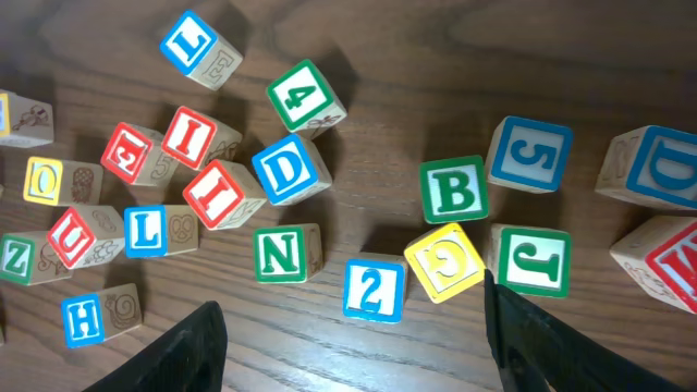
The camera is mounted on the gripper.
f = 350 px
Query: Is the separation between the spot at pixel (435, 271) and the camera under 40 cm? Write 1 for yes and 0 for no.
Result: 1
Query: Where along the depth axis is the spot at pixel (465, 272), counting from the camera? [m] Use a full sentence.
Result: The spot at pixel (465, 272) has a depth from the camera of 0.168 m.
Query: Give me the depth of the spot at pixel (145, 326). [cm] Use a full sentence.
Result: In camera coordinates, the spot at pixel (145, 326) has a depth of 24.4 cm.
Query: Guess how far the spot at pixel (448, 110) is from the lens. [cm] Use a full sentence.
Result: The estimated depth of the spot at pixel (448, 110) from the camera is 20.2 cm.
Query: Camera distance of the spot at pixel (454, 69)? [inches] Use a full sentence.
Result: The distance between the lens and the spot at pixel (454, 69) is 7.9 in.
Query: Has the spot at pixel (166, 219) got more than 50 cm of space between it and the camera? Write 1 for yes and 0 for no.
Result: 0
